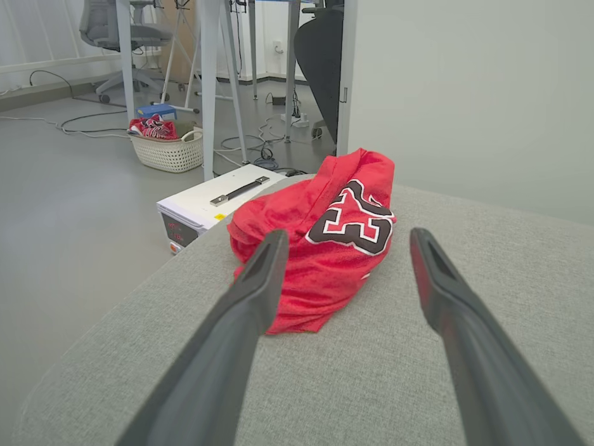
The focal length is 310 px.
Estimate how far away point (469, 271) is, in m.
0.33
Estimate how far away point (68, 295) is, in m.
0.80
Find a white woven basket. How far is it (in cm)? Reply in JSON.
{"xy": [168, 153], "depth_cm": 126.9}
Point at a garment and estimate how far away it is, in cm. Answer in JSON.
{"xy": [324, 241], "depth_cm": 27.9}
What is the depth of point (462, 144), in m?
0.68
